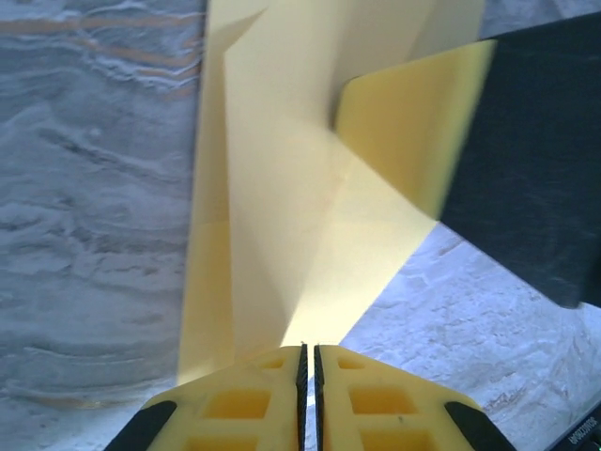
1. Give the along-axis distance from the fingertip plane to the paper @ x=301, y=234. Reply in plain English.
The along-axis distance from the fingertips to the paper @ x=301, y=234 works out to 2.6 centimetres.
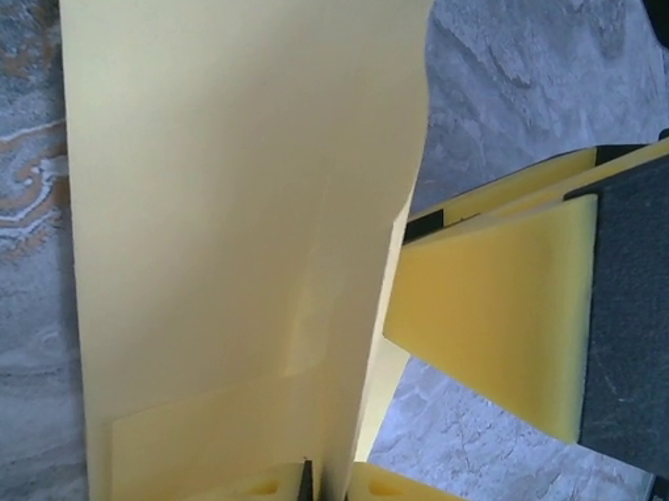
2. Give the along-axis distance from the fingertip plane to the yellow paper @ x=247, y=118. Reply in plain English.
The along-axis distance from the fingertips to the yellow paper @ x=247, y=118 works out to 3.9 centimetres.
